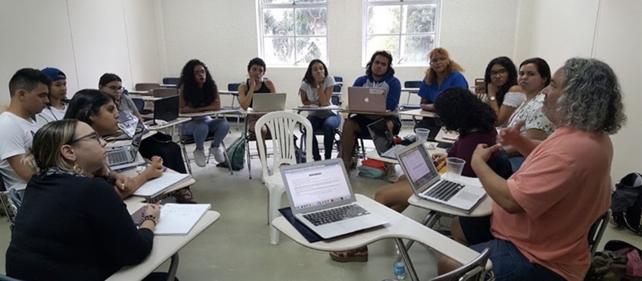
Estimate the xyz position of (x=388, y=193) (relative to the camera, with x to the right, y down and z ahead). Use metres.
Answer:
(0.40, 0.32, 2.20)

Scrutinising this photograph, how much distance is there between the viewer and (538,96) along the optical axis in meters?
2.42

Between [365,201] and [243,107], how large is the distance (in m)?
2.82

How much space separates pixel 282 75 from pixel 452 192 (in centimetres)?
555

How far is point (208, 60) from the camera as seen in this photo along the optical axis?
7.01 m

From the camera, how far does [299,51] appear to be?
694 cm

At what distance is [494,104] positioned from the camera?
329 centimetres

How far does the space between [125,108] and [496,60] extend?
3.40 metres

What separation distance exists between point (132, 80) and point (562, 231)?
21.3 ft

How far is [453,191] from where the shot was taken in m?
1.71

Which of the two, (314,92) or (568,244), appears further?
(314,92)

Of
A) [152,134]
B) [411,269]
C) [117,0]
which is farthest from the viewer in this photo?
[117,0]

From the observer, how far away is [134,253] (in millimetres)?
1173

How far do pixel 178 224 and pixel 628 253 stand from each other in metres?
2.31

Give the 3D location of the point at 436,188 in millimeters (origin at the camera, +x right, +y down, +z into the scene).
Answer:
(545, 224, 1743)

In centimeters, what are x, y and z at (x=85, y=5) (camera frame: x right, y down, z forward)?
(-327, -187, 514)

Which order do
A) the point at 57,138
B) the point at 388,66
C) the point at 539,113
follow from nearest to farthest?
the point at 57,138, the point at 539,113, the point at 388,66

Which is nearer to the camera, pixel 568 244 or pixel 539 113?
pixel 568 244

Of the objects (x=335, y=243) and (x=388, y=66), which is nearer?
(x=335, y=243)

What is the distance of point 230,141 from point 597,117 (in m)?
5.04

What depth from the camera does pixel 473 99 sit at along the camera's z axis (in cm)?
200

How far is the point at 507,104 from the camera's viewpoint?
3.07 m

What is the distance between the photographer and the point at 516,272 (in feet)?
4.43
